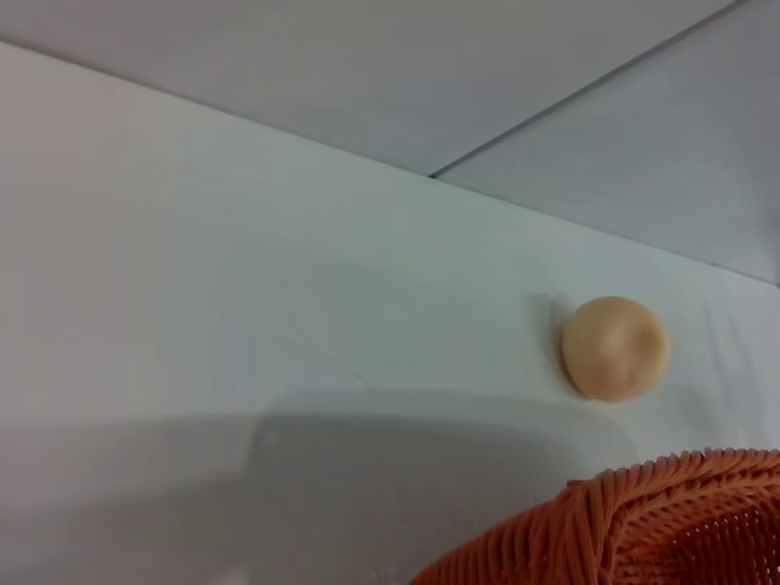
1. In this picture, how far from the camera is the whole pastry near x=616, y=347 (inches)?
Approx. 16.1in
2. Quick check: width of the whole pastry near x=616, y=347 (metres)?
Approx. 0.063m
